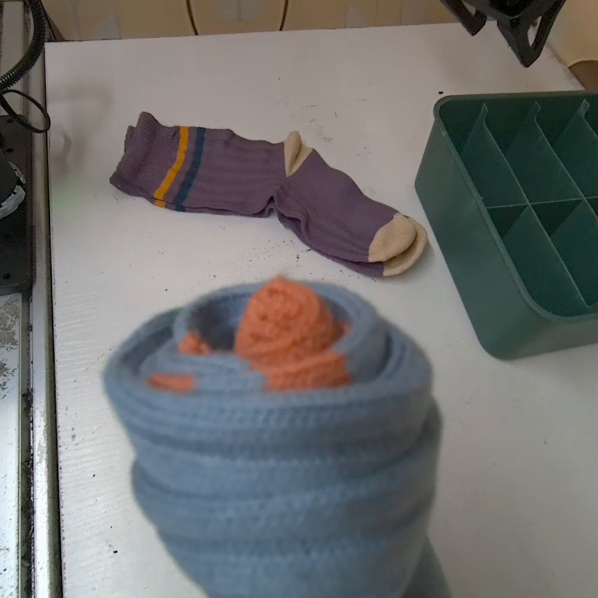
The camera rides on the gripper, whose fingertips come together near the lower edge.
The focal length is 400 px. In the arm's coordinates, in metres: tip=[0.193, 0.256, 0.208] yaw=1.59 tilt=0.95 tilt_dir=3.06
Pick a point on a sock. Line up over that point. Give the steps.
Sock: pixel (193, 169)
Going straight down, the gripper lands at: (257, 568)
Error right in the image ≈ -0.081 m
Error up in the image ≈ 0.339 m
Image right, in the arm's axes = (cos(yaw), sin(yaw)) = (cos(1.59), sin(1.59)) = (-0.019, 1.000)
Image up, in the arm's axes = (-sin(yaw), cos(yaw)) = (-1.000, -0.019)
Move = error right · image right + error up · image up = -0.081 · (-0.019, 1.000) + 0.339 · (-1.000, -0.019) = (-0.337, -0.087) m
Target = tip + move = (0.193, 0.256) + (-0.337, -0.087) = (-0.144, 0.169) m
Distance to move = √((-0.337)² + (-0.087)²) = 0.348 m
Lined up before the move (within 0.02 m)? 0.348 ≥ 0.02, so no
